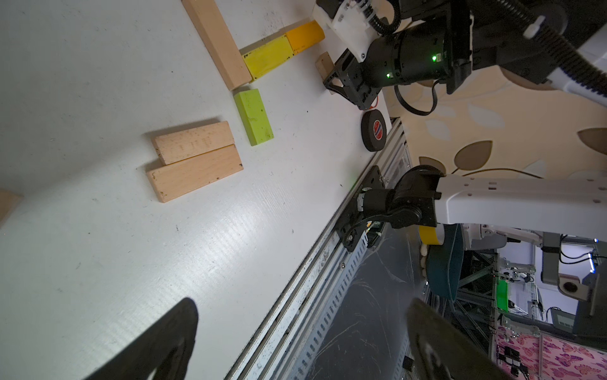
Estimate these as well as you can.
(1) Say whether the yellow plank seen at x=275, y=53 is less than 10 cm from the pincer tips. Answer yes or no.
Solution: No.
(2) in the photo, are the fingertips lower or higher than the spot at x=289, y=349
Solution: Higher.
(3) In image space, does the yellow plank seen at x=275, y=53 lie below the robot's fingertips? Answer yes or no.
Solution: No.
